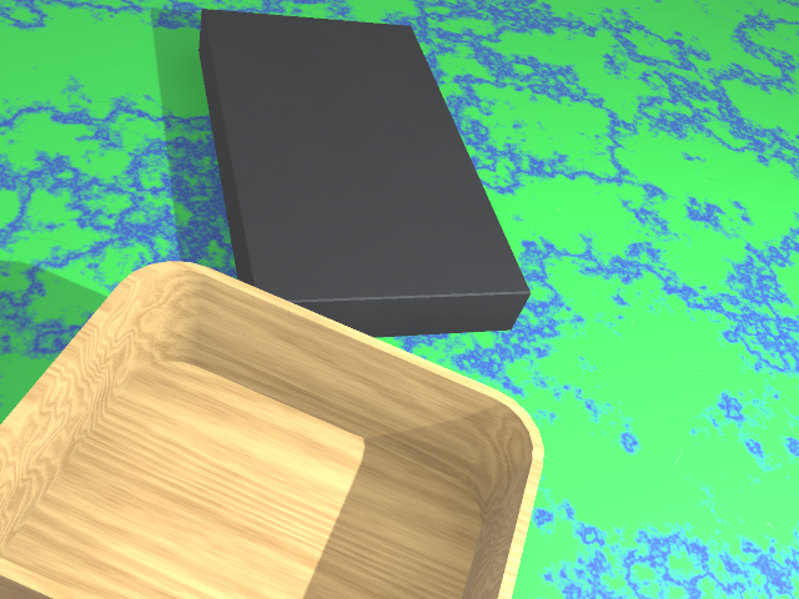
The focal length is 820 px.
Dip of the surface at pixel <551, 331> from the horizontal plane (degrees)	0
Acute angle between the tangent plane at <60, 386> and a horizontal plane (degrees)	90
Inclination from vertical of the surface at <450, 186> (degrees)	90
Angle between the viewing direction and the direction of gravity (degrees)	43
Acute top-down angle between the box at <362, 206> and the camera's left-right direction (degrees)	75
